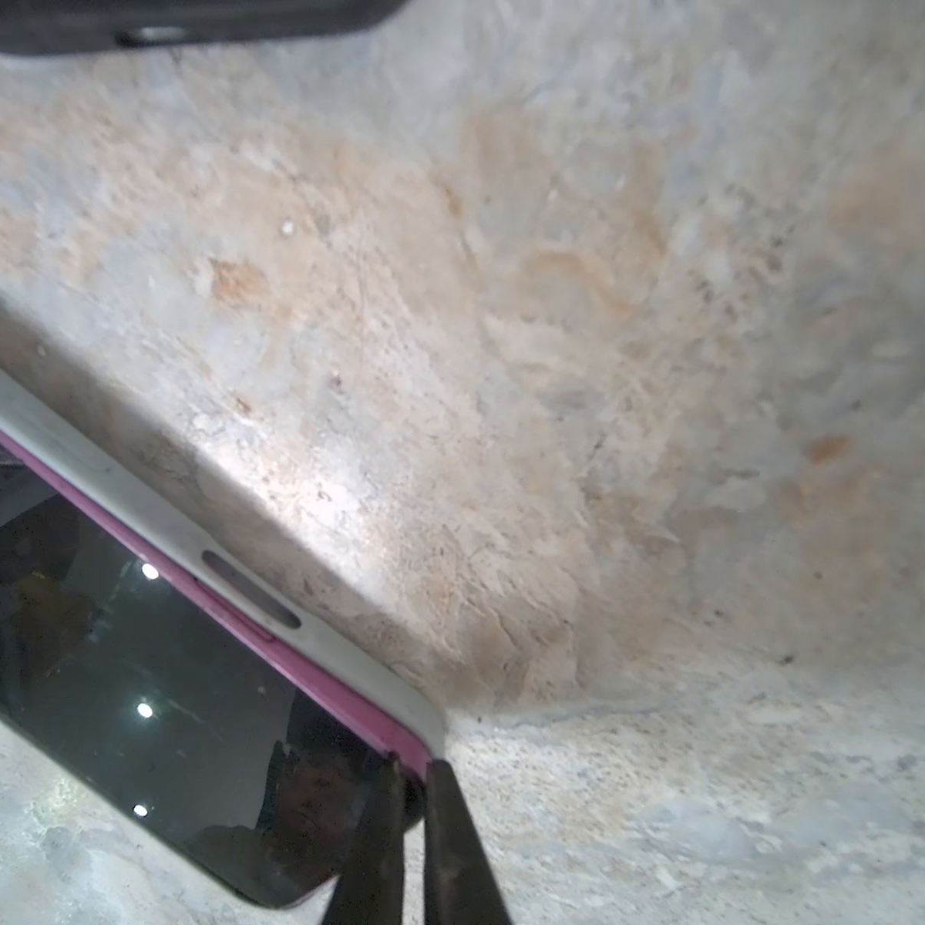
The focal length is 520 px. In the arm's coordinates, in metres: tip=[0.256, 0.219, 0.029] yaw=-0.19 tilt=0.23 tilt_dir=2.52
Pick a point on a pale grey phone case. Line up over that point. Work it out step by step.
Pale grey phone case: at (92, 473)
Spot straight below the gripper: (414, 721)
Gap right in the image ≈ -0.055 m
Gap up in the image ≈ 0.053 m
Image right, in the arm's axes = (cos(yaw), sin(yaw)) = (cos(-0.19), sin(-0.19)) = (0.982, -0.189)
Image up, in the arm's axes = (-sin(yaw), cos(yaw)) = (0.189, 0.982)
Move = gap right * image right + gap up * image up = -0.055 * (0.982, -0.189) + 0.053 * (0.189, 0.982) = (-0.044, 0.062) m
Target = tip + move = (0.256, 0.219) + (-0.044, 0.062) = (0.212, 0.281) m
Length of the move = sqrt((-0.044)^2 + 0.062^2) = 0.076 m
Already lined up (within 0.02 m)? 0.076 >= 0.02, so no
